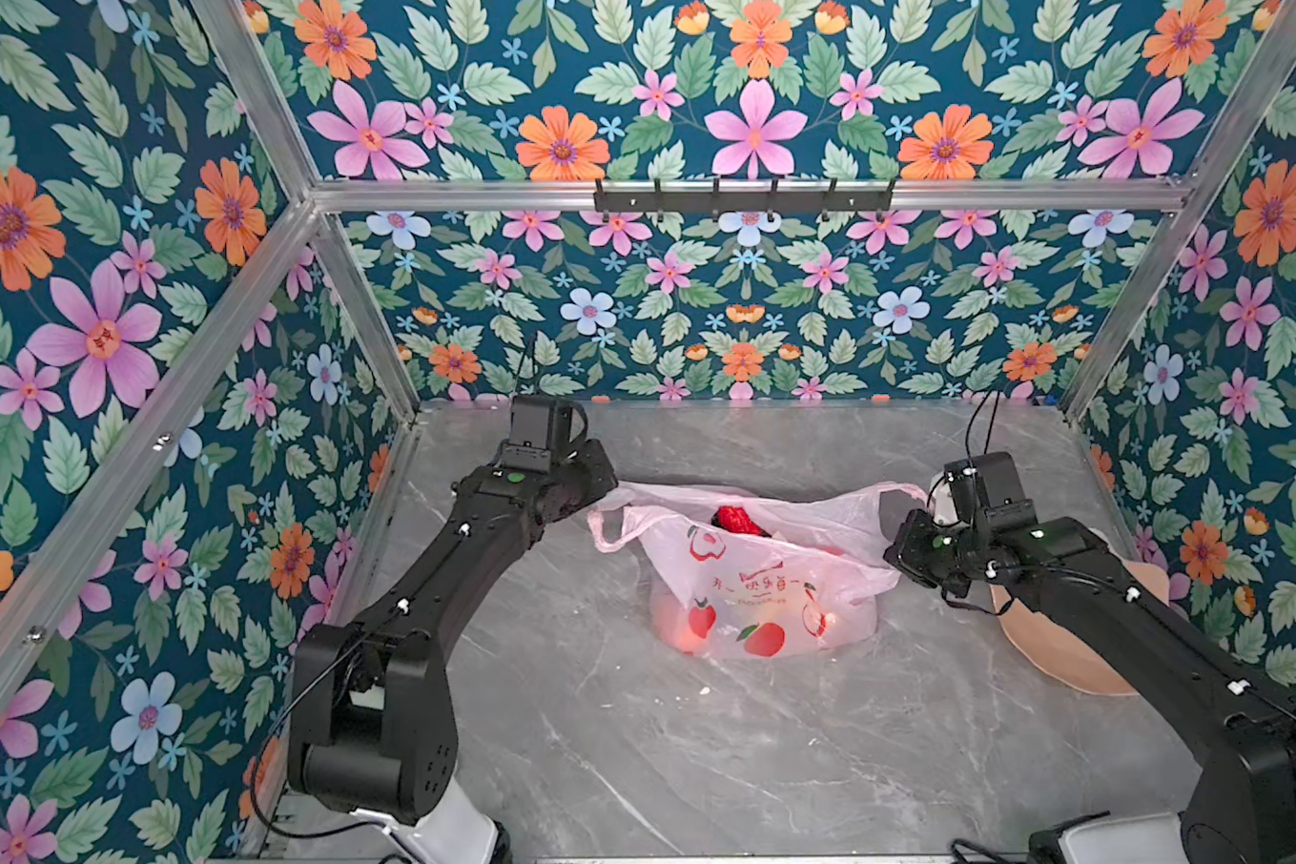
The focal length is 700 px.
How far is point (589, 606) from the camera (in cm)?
99.0
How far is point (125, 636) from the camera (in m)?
0.689
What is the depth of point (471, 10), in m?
0.787
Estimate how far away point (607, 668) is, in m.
0.929
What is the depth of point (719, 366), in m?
1.211
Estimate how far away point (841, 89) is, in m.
0.858
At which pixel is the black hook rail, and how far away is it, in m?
(716, 200), 0.939 m
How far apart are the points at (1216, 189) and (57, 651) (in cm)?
139.5
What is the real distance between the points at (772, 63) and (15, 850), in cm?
105.9
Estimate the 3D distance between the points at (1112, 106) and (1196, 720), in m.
0.763
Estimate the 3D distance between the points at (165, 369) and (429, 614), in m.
0.475
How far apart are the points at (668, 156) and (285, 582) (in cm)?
76.8
